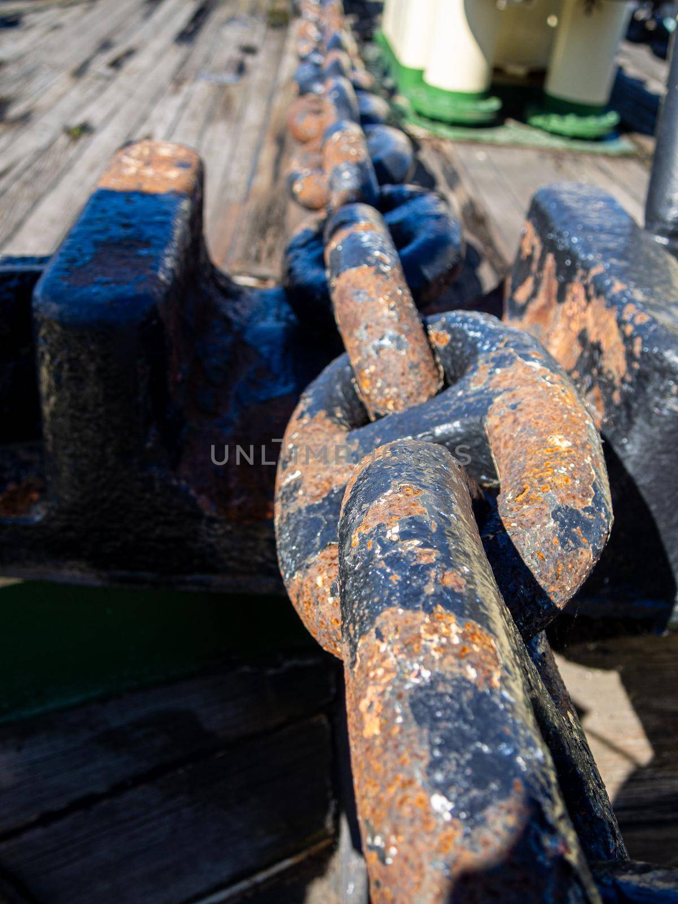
Judging from the image, the green bollard base @ (572,118) is about 0.2 m long.
